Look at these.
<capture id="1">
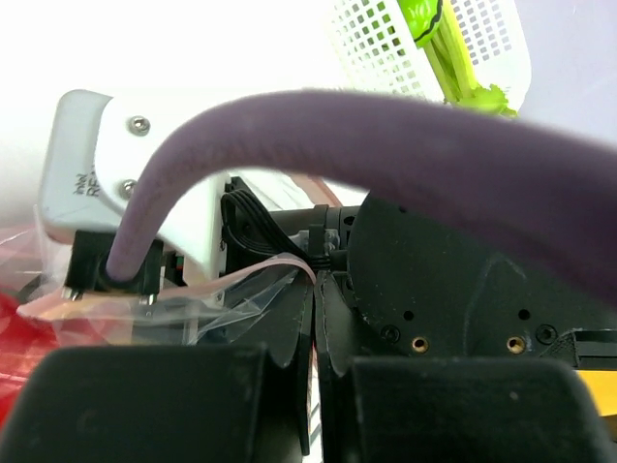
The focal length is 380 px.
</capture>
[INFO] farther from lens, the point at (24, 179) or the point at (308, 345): the point at (24, 179)
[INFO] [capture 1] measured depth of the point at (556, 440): 2.9cm
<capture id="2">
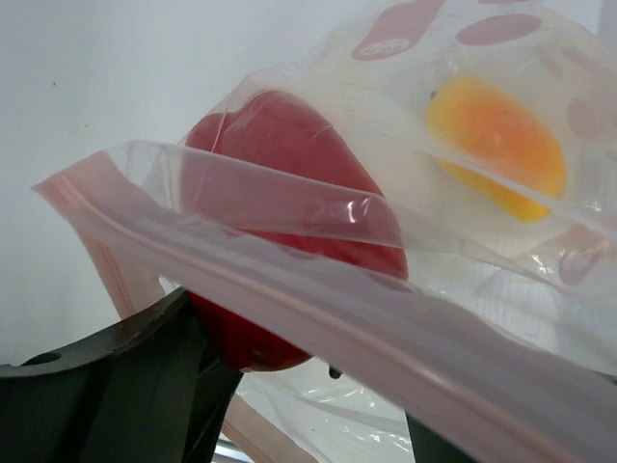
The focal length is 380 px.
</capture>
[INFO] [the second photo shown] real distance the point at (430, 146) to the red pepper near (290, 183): 22.6cm
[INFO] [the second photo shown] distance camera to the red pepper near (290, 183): 12.3cm
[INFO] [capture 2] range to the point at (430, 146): 31.4cm
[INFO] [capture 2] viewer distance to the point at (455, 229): 31.2cm
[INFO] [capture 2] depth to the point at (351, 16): 33.6cm
